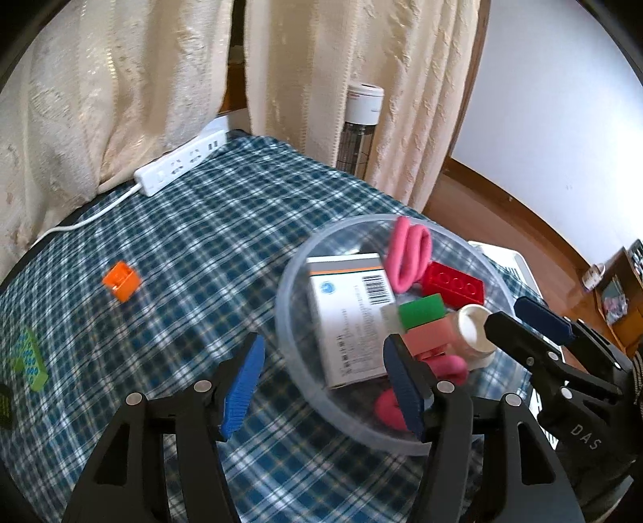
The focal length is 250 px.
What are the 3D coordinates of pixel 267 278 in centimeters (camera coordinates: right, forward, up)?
(-5.0, 22.7, -0.6)

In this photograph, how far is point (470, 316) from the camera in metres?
0.19

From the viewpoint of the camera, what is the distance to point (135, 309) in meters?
0.19

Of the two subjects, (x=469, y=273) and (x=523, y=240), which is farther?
(x=523, y=240)

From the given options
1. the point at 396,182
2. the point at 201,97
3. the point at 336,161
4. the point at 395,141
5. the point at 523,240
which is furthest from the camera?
the point at 523,240

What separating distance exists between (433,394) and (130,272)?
26.1 centimetres

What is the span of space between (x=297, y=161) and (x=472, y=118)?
2297 mm

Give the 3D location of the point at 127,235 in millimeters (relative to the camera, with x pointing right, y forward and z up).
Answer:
(-255, 249, 48)

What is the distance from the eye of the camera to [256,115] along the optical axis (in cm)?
44.7

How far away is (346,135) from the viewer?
0.55 meters

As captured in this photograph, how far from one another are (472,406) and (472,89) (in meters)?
2.57

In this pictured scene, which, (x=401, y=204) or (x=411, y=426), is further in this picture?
(x=401, y=204)

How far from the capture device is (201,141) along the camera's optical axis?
0.34 m

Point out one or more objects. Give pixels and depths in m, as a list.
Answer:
- white medicine box (349, 322): 0.173 m
- orange brick (121, 281): 0.185 m
- blue plaid tablecloth (208, 241): 0.251 m

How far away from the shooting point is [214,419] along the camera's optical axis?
62mm

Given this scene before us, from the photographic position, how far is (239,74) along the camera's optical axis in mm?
374

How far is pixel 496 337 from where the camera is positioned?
0.11m

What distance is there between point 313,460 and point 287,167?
377 mm
